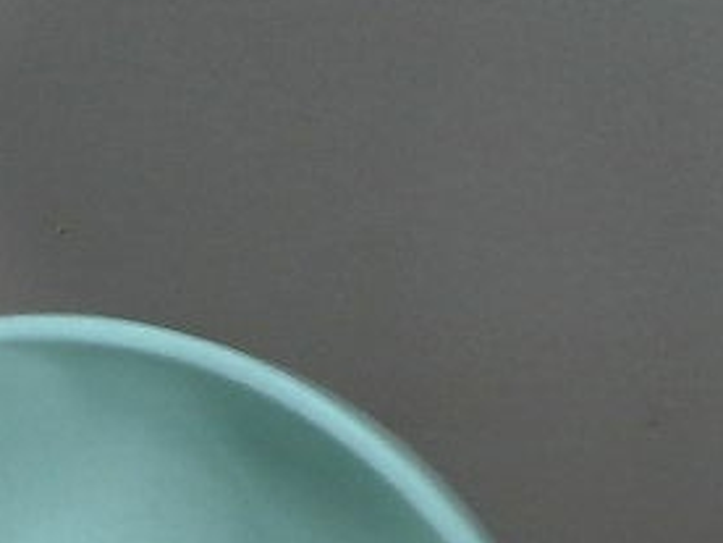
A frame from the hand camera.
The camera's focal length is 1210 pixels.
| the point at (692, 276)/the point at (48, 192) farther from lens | The point at (48, 192) |
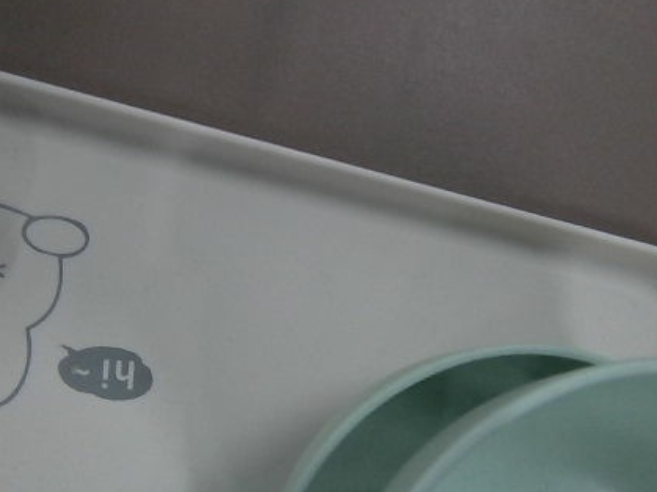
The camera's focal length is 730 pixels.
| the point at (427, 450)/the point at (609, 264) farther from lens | The point at (609, 264) |
